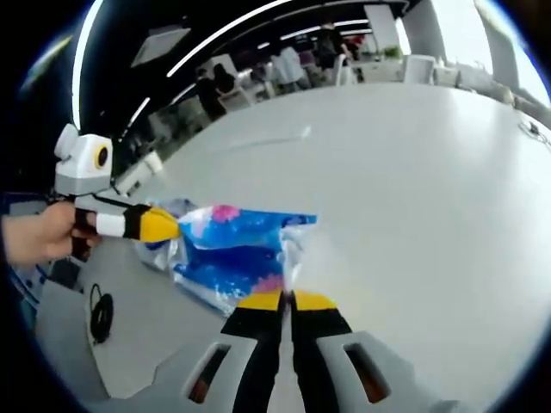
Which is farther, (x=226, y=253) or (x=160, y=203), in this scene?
(x=160, y=203)

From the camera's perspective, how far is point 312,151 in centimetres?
27.1

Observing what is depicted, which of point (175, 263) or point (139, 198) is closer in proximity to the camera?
point (175, 263)

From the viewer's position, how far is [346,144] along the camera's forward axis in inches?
10.05

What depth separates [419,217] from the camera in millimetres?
130

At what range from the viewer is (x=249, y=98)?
2325 mm

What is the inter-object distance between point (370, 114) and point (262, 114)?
1.425 feet

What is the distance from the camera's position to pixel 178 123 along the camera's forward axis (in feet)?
12.37

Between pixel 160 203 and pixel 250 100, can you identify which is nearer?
pixel 160 203

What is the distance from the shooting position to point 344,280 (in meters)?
0.12

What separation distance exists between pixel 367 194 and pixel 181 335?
0.759ft

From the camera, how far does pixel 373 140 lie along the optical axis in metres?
0.24

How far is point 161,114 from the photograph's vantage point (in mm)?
3512

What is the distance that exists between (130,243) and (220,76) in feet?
10.79

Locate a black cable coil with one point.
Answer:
[101,314]

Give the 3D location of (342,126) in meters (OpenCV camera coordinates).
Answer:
(0.110, -0.157, 0.306)

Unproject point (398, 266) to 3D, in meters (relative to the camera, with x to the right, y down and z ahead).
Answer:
(0.084, 0.042, 0.111)

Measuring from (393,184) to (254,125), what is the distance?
1.539 feet
